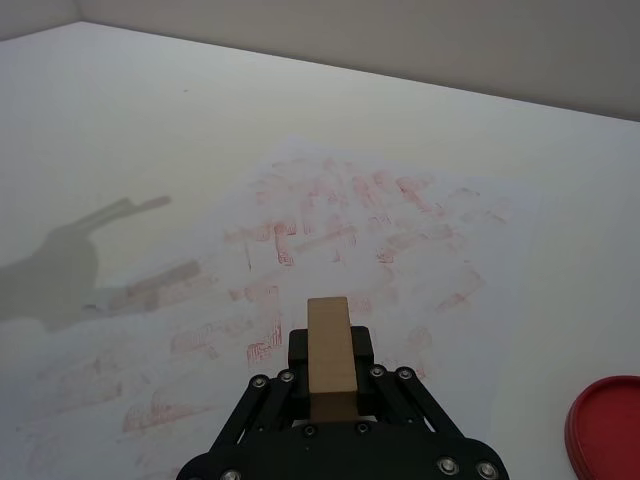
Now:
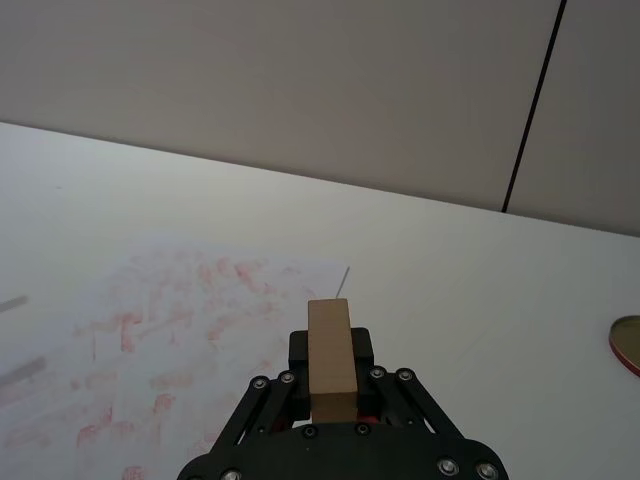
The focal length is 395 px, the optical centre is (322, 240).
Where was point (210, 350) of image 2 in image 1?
[385, 274]
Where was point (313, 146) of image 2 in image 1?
[473, 51]
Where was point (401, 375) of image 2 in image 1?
on the gripper
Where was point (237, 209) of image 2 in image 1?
[384, 120]
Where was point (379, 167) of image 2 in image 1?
[559, 79]
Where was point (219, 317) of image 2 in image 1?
[388, 237]
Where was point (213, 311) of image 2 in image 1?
[379, 229]
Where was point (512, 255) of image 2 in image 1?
out of view
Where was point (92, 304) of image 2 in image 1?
[238, 209]
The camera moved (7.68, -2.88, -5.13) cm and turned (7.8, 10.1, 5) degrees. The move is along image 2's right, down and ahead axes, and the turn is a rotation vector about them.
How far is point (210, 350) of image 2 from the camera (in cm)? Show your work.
Same point in image 1: (385, 274)
Lens distortion: small
Without the rotation = (385, 274) rotated by (-7.8, -10.1, -5) degrees = (320, 326)
Shift in x = 320 - 210 = 110 px
Pixels from centre = 320 - 322 = -2 px
Depth = (focal length · move right - pixels from centre · move ahead) / shift = (395 · 7.68 - (-2) · (-5.13)) / 110 = (3033.6 - 10.26) / 110 = 3023.34 / 110 = 27.5 cm
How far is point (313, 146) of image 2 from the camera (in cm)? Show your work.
Same point in image 1: (473, 51)
Lens distortion: small
Without the rotation = (473, 51) rotated by (-7.8, -10.1, -5) degrees = (379, 112)
Shift in x = 379 - 313 = 66 px
Pixels from centre = 379 - 322 = 57 px
Depth = (focal length · move right - pixels from centre · move ahead) / shift = (395 · 7.68 - 57 · (-5.13)) / 66 = (3033.6 - (-292.41)) / 66 = 3326.01 / 66 = 50.4 cm
